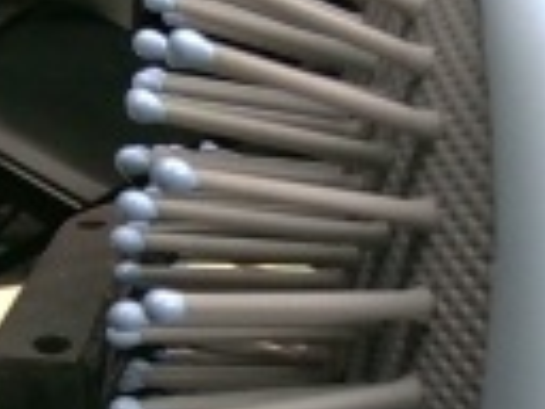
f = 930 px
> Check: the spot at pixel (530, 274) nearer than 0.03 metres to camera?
Nope.
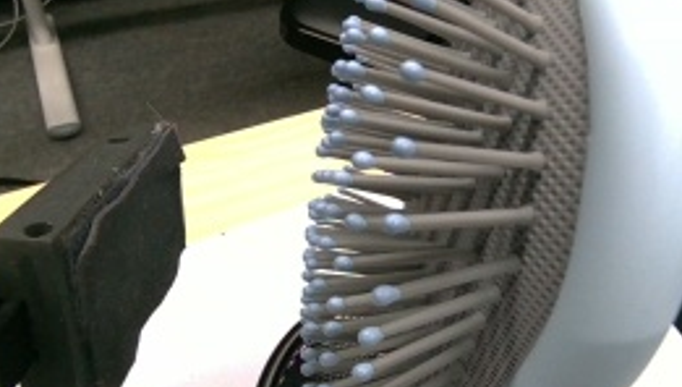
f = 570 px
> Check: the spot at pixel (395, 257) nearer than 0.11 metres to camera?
Yep.
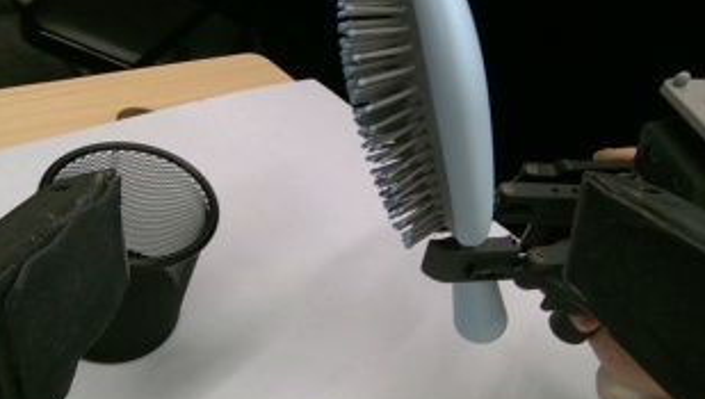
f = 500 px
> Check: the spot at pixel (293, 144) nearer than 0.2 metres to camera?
Nope.
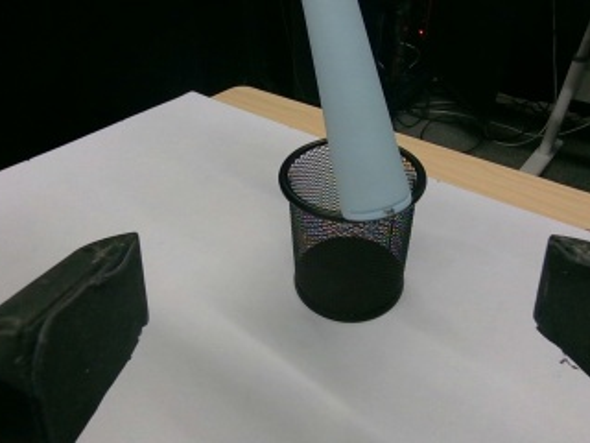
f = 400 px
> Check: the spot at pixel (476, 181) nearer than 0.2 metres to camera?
Nope.
